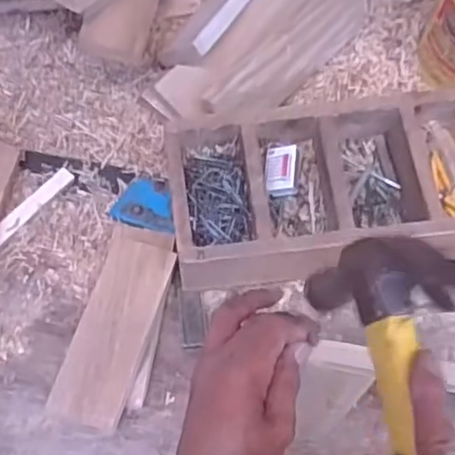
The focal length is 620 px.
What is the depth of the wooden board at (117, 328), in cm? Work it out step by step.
Endpoints: (157, 232), (81, 427)
True size ≈ 22.3 cm
Size in the image = √((157 − 81)² + (427 − 232)²) = 209 px
Distance from the camera = focal length × true size / size in the image = 620 × 22.3 / 209 = 66.2 cm
